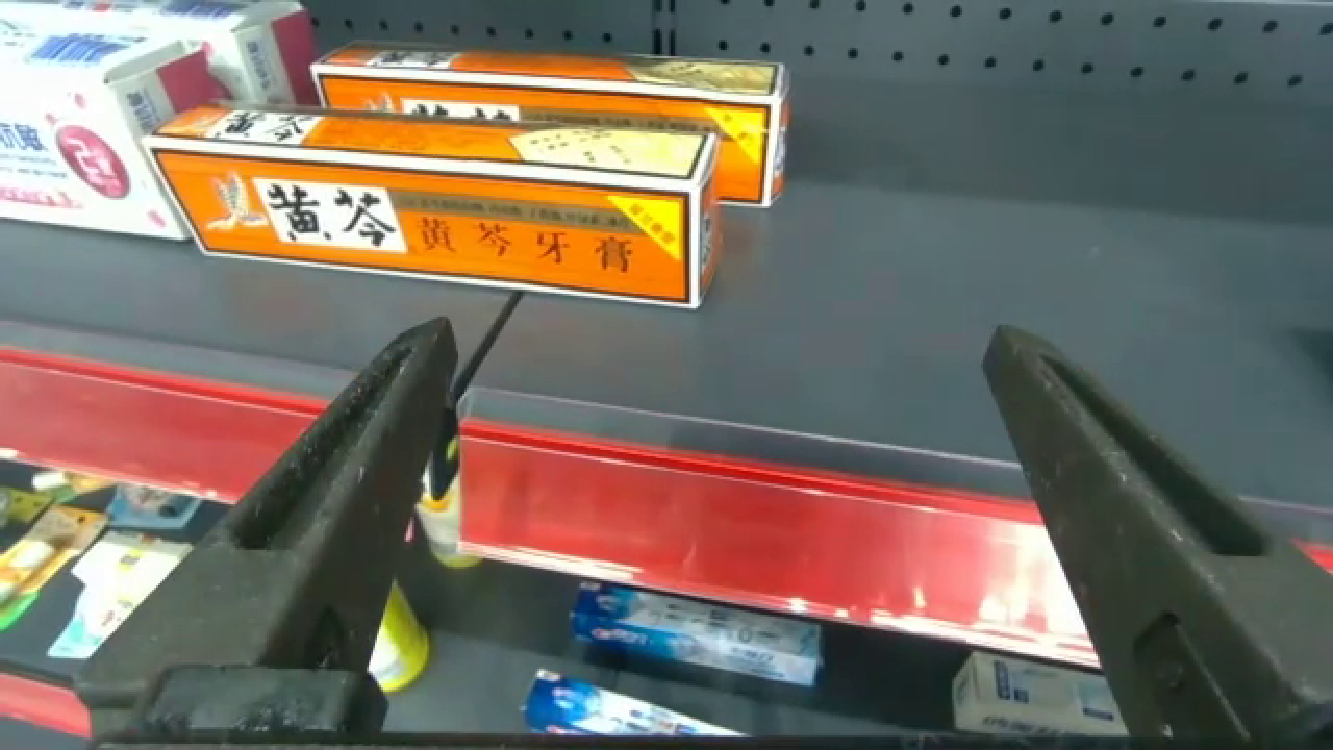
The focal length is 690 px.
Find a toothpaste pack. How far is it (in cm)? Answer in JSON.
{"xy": [688, 632], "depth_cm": 55.3}
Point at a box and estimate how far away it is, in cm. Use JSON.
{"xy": [496, 205], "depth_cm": 22.6}
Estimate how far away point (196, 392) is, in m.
0.218
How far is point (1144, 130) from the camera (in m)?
0.338
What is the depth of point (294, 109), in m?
0.250
